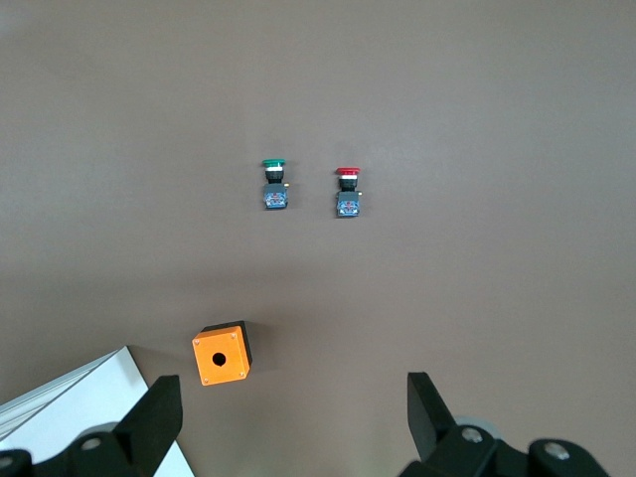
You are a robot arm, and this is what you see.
the spot at pixel 474,431 z distance from camera (cm): 10.4
the spot at pixel 17,429 depth estimate (cm): 41.4
the spot at pixel 65,368 to the spot at pixel 339,283 straight line (cm): 50.9
